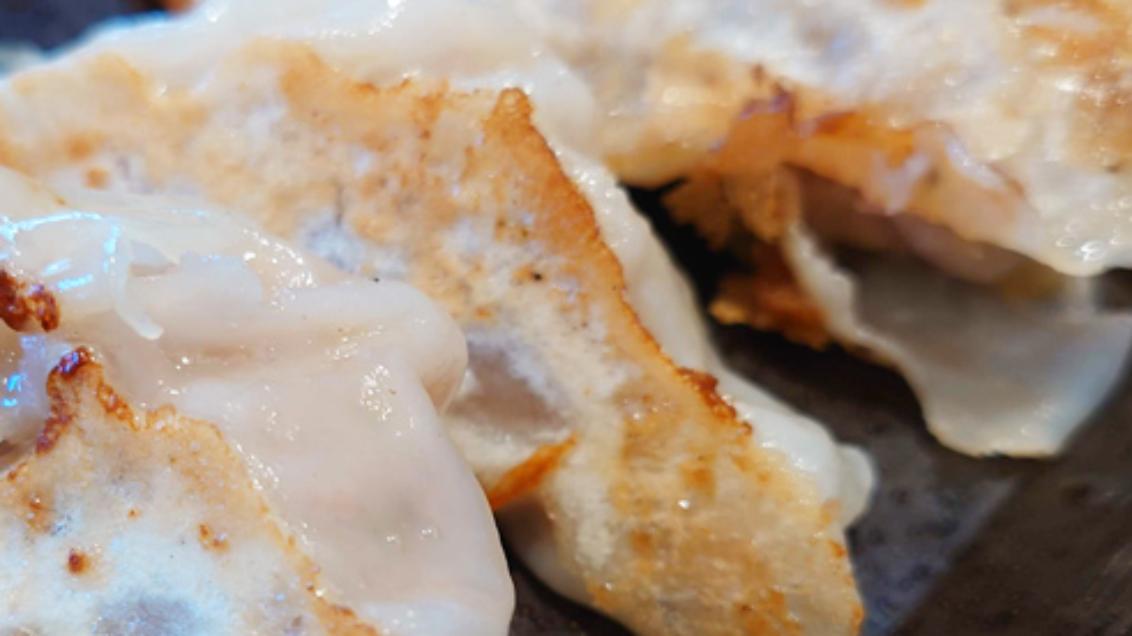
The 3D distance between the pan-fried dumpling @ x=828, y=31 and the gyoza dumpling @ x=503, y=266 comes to 33 millimeters.
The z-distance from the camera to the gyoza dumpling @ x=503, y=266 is 107 millimeters.
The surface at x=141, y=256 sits 101 millimeters from the camera.
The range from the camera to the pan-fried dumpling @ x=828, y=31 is 120 millimeters.
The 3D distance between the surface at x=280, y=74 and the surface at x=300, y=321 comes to 21 millimeters.
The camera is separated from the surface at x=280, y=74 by 112 millimeters.
